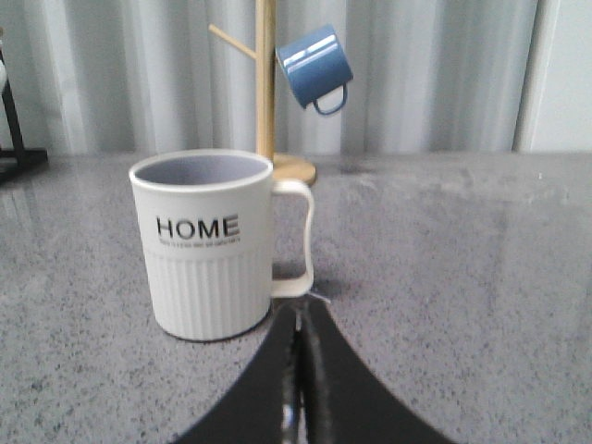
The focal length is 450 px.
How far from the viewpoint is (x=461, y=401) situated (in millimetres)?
230

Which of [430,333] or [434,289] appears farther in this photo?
[434,289]

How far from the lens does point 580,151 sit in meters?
0.70

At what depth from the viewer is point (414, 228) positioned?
432 mm

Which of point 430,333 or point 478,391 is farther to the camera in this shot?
point 430,333

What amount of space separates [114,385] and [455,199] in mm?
395

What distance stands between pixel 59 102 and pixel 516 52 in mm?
669

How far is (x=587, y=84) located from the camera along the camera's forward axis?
2.156 ft

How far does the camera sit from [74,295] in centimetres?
32.4

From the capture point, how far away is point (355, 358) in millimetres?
85

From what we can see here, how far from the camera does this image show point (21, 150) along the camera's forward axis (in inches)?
23.65

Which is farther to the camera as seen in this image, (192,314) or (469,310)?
(469,310)

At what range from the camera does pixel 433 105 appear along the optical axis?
2.255 ft

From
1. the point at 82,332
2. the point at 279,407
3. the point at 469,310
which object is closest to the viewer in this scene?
the point at 279,407

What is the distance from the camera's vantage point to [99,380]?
0.24m

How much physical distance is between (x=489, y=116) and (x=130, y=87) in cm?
54.7

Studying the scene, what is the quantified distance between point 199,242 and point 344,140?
496 millimetres

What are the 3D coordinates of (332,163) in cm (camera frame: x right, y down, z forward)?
(5.6, -6.8, 64.6)

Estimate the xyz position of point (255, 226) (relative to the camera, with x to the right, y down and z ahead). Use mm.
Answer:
(-21, 8, 261)

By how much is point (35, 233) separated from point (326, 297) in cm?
28.3

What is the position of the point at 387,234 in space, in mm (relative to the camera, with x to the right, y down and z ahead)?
(86, 21, 419)

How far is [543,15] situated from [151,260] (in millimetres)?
639

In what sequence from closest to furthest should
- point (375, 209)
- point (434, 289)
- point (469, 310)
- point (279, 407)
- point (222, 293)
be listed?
point (279, 407), point (222, 293), point (469, 310), point (434, 289), point (375, 209)
